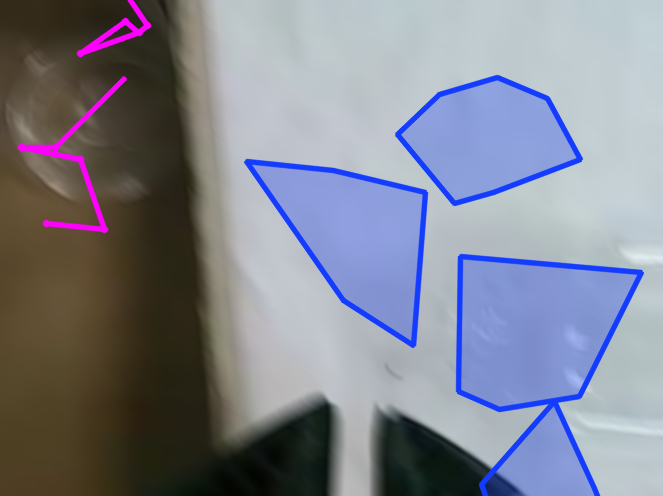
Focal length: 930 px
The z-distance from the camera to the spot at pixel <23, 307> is 0.202 metres.
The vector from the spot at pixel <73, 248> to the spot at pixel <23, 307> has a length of 0.016 metres.
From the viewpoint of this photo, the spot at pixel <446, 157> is 0.205 metres away.
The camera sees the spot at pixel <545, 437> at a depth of 0.180 metres.
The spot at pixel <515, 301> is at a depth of 0.191 metres.
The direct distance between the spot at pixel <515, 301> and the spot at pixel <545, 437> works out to 0.029 metres.
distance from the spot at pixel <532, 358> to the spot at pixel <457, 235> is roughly 0.031 metres
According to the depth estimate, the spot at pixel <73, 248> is 0.206 metres from the camera.
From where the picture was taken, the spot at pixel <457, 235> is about 0.198 metres away.
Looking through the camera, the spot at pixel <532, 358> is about 0.186 metres away.
